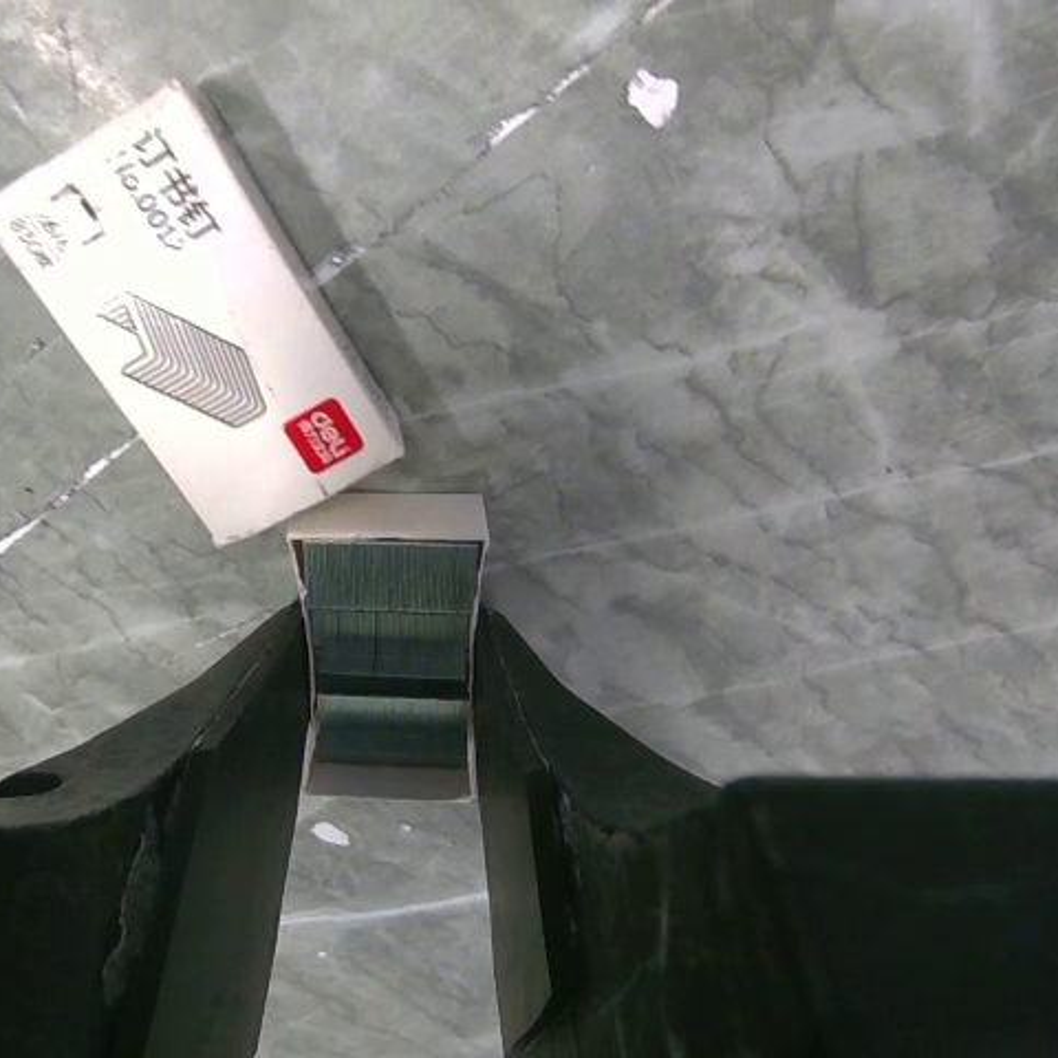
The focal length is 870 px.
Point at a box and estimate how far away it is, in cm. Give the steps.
Position in the image: (146, 236)
Edges: (83, 142), (308, 505)
Size in pixels = √((308 - 83)² + (505 - 142)²) = 427 px
True size ≈ 5.3 cm
Distance = focal length · true size / size in pixels = 870 · 5.3 / 427 = 10.8 cm
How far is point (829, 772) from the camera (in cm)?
16.5
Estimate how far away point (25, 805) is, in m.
0.064
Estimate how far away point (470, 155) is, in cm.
11.5
